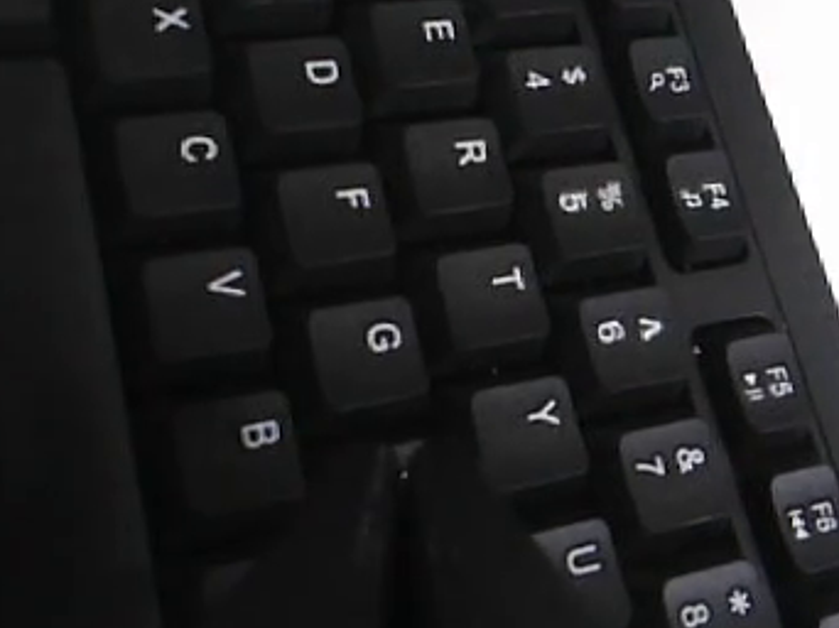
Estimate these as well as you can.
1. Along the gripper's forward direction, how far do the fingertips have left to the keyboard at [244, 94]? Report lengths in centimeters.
5.9 centimeters
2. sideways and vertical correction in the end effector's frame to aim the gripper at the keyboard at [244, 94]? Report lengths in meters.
Left by 0.020 meters and up by 0.037 meters
